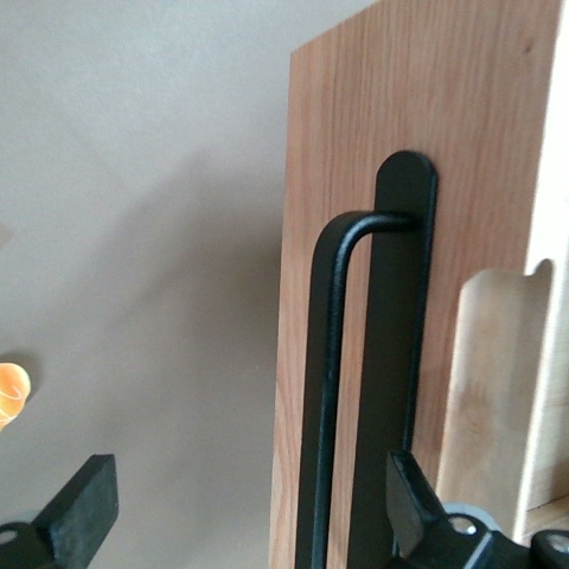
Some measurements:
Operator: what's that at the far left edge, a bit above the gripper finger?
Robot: it's a small, shiny orange object with a rounded end, partly cut off by the edge.
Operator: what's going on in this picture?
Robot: a robot's dark gripper is near a wooden panel with a black metal handle on it, with a plain grey surface behind and a small orange object off to the left.
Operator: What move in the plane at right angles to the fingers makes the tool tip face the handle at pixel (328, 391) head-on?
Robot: right 0.028m and up 0.018m
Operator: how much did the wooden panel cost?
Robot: can't tell from a photo
